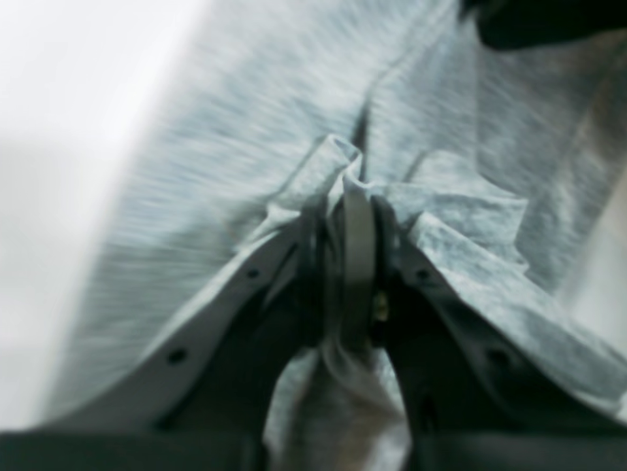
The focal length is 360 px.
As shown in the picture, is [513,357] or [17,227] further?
[17,227]

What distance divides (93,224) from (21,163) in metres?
0.03

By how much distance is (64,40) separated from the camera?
4.36 inches

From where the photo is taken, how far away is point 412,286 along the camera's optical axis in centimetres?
7.7

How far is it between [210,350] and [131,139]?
0.09 metres

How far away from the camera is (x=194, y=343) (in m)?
0.07

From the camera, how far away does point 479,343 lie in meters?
0.06

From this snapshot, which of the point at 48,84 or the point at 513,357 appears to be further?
the point at 48,84

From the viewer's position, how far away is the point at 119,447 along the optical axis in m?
0.04

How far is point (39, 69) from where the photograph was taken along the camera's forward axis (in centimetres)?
11.1

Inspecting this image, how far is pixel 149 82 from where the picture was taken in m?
0.12

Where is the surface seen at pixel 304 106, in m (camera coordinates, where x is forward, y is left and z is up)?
(0.128, 0.003, 0.046)

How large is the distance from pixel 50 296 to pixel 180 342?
0.284 ft

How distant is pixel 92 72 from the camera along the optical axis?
11.4 centimetres

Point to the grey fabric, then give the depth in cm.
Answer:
[231,163], 12.6 cm

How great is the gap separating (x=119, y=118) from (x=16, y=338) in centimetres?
8.0

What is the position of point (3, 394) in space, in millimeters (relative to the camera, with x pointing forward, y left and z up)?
(126, 104, -53)

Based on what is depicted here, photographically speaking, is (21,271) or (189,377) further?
(21,271)
